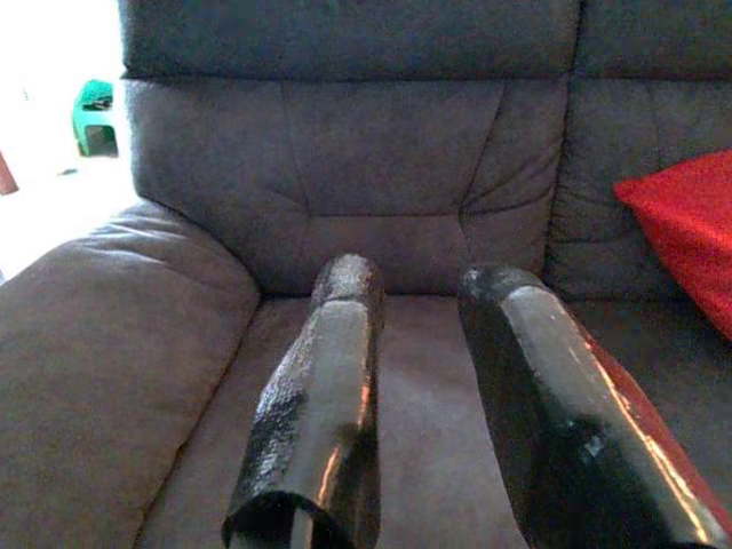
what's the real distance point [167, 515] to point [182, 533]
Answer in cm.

That's roughly 2.5 cm.

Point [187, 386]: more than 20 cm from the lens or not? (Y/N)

Y

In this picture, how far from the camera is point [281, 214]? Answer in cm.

Around 66.4 cm.

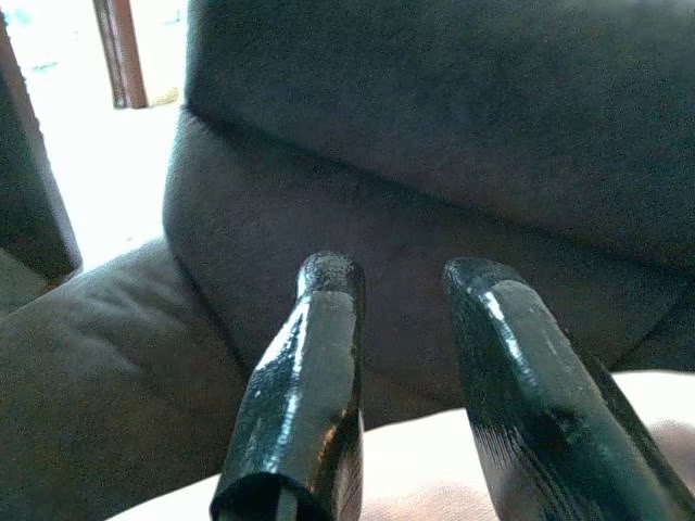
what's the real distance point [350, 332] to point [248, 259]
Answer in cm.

That's roughly 41.9 cm.

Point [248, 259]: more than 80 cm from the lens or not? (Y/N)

N

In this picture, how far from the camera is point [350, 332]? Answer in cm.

Around 6.5 cm.

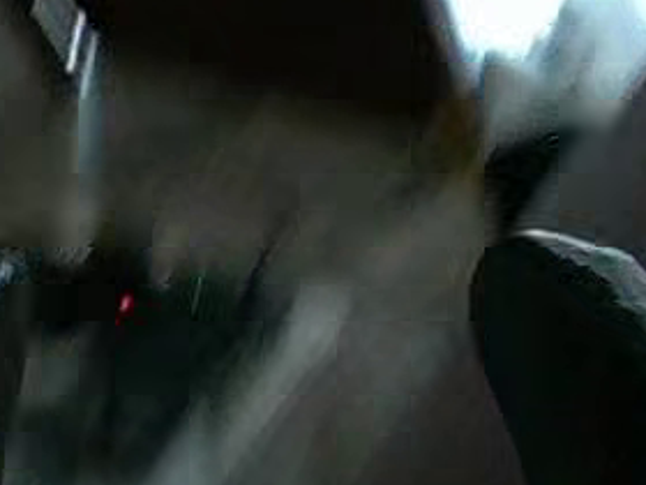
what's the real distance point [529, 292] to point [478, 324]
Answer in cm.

That's roughly 1.4 cm.

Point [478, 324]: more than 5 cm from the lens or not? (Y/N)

Y

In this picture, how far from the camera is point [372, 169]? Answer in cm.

Around 97.1 cm.

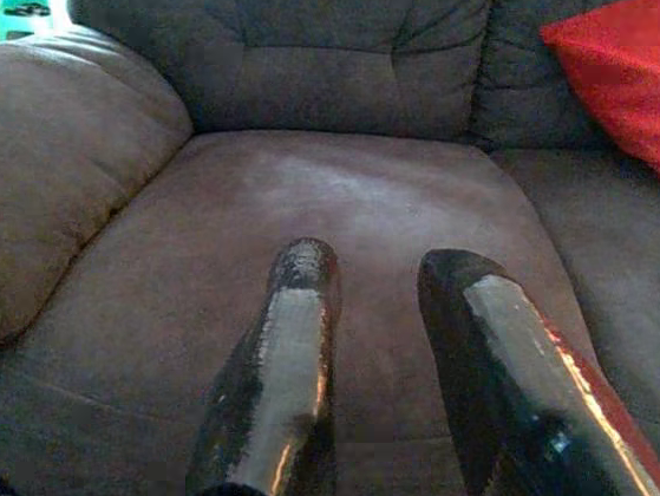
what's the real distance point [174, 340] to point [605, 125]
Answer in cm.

That's roughly 60.7 cm.

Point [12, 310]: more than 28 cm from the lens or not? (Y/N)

Y

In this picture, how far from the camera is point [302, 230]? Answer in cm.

Around 45.4 cm.

